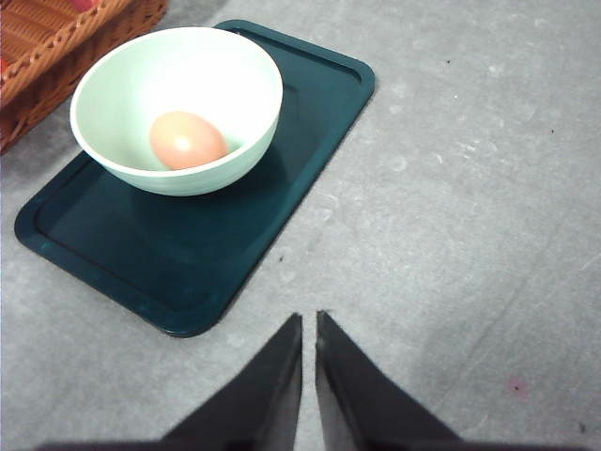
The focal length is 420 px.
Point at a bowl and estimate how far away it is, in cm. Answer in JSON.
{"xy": [209, 72], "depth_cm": 31.1}
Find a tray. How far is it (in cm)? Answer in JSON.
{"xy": [174, 258], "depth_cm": 27.8}
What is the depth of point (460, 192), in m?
0.308
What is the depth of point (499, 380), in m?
0.243
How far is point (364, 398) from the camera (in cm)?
7.8
